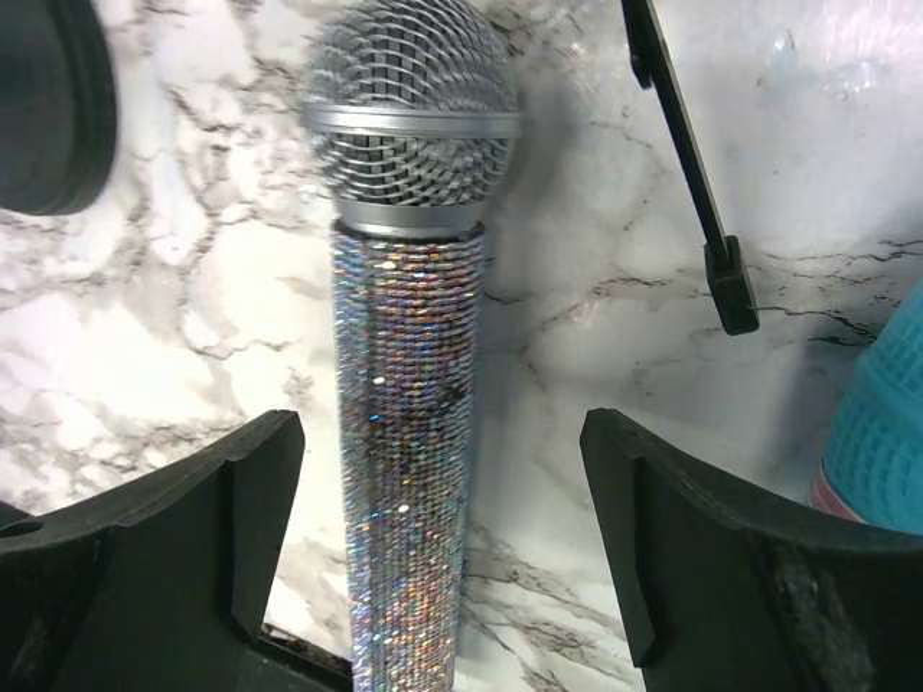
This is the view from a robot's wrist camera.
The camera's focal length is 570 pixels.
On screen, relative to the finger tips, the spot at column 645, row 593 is lower.
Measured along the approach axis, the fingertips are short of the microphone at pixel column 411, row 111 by 24 mm.
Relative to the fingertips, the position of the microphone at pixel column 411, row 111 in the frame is higher.
